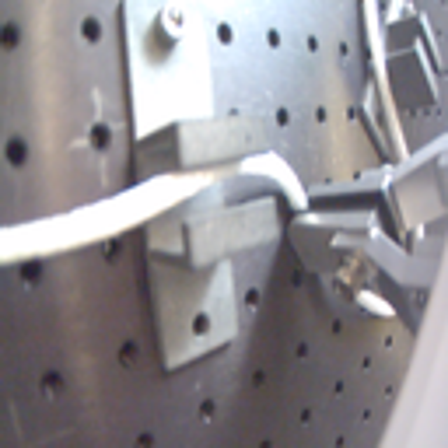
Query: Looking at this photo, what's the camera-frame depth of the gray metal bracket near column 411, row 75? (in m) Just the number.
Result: 0.18
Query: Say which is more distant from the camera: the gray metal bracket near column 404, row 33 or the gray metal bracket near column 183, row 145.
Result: gray metal bracket near column 404, row 33
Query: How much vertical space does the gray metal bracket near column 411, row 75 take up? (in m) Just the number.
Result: 0.03
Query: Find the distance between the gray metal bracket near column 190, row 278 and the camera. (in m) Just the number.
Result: 0.12
